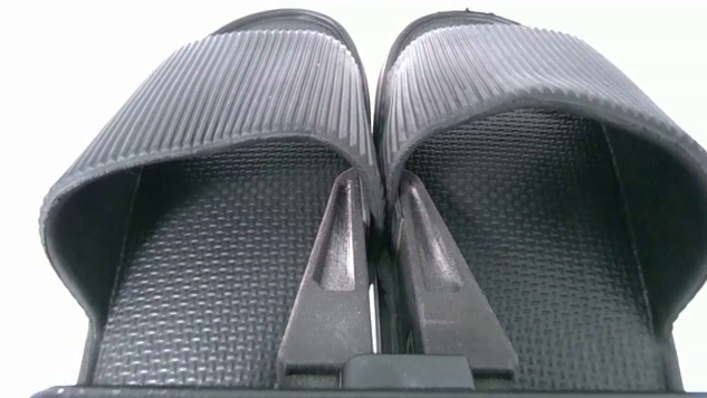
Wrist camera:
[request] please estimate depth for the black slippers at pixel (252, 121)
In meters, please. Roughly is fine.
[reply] 0.08
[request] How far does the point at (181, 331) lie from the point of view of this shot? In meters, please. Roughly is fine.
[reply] 0.09
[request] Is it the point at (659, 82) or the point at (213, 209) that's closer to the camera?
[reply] point at (213, 209)
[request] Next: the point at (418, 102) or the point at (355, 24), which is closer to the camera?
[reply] point at (418, 102)
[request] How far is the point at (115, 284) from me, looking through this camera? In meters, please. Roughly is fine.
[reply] 0.10
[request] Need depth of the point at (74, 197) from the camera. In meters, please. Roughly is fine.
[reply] 0.08
